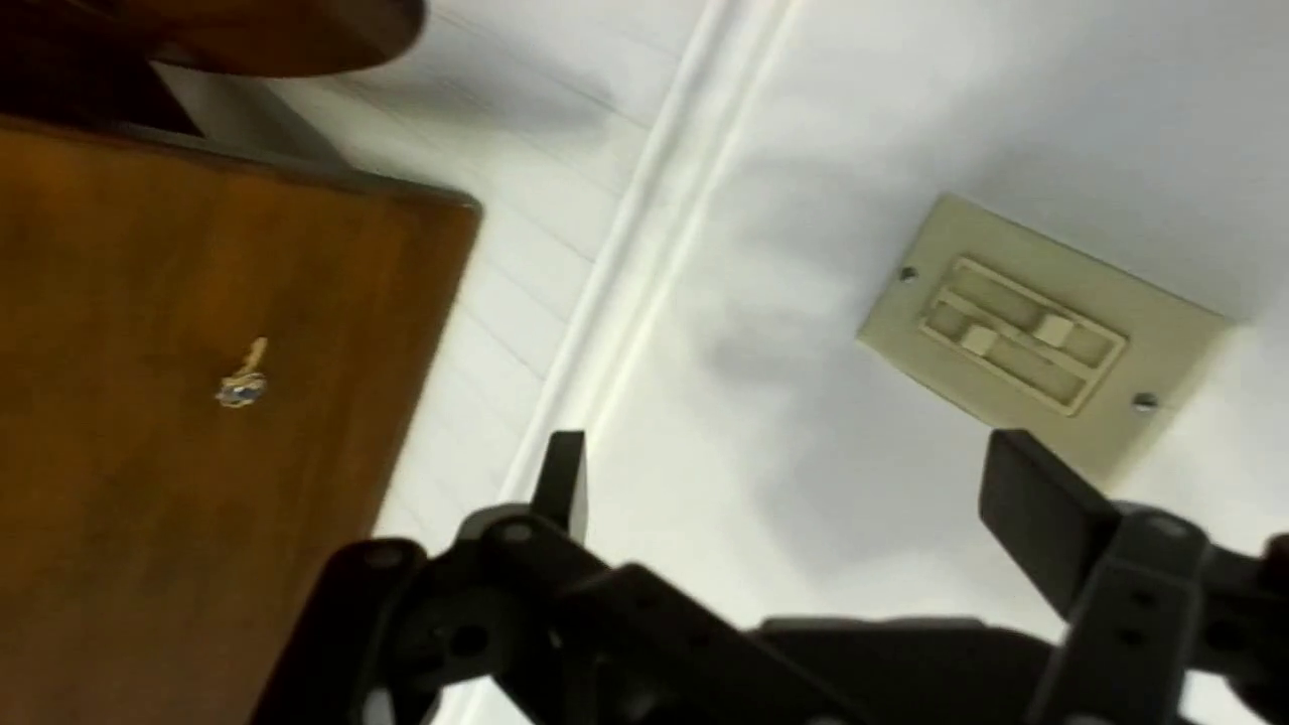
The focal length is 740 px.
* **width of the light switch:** 7 centimetres
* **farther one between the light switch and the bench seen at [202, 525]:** the bench
